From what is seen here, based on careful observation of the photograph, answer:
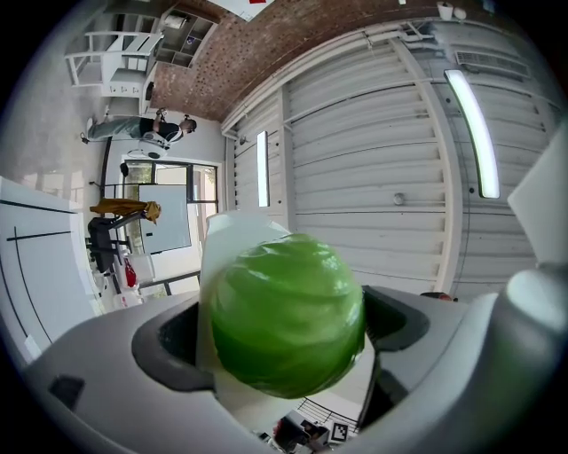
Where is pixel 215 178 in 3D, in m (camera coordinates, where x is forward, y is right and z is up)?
(3.067, -1.779, 1.221)

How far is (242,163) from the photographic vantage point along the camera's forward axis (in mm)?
2799

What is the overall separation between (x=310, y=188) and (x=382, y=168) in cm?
93.3

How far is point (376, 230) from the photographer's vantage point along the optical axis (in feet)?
4.34

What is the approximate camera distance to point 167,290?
7.347ft

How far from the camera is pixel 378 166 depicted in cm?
121.3

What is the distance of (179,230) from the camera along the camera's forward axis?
2.05 meters

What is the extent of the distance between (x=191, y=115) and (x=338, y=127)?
315.4cm

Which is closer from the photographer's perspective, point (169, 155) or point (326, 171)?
point (326, 171)

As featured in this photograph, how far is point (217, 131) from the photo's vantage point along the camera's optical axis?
2692 millimetres

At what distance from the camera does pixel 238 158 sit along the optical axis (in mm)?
2904

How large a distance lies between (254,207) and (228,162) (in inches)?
55.47

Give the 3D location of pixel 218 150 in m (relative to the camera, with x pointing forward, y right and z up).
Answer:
(2.802, -1.617, 1.861)

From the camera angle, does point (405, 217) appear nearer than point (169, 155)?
Yes

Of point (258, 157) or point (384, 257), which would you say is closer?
point (384, 257)

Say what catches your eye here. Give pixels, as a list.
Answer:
- cabbage (288, 315)

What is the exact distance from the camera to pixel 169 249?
6.302 ft

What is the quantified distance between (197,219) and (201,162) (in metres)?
1.33
